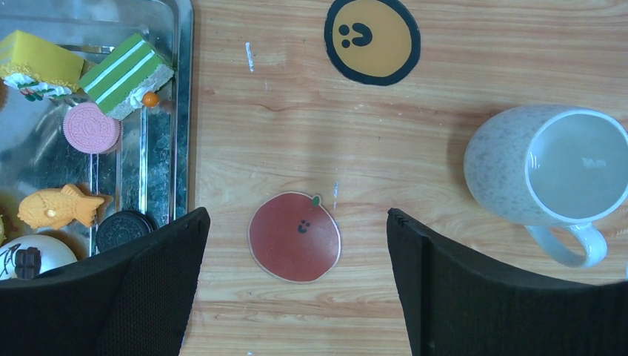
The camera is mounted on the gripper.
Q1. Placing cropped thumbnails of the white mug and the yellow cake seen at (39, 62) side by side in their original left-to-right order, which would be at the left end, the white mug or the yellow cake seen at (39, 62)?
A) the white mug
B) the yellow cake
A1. B) the yellow cake

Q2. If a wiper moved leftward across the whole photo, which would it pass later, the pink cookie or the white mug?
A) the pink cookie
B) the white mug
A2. A) the pink cookie

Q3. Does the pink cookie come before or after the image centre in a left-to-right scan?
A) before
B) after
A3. A) before

